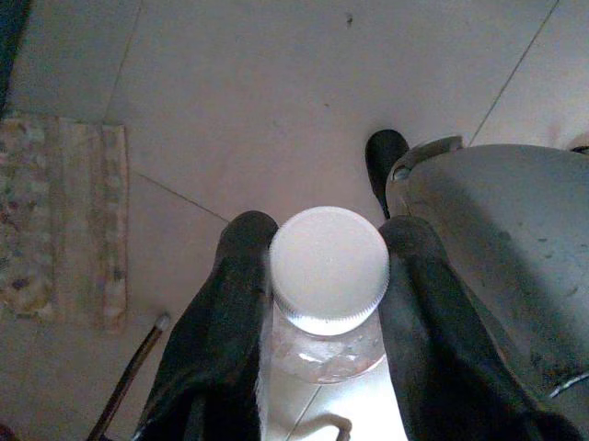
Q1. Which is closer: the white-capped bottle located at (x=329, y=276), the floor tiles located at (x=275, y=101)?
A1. white-capped bottle

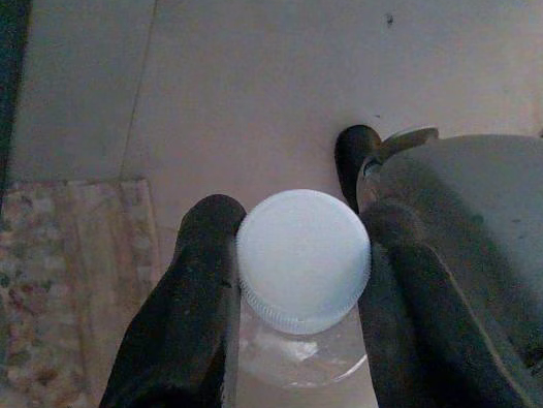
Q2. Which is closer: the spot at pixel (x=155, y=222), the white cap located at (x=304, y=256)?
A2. white cap located at (x=304, y=256)

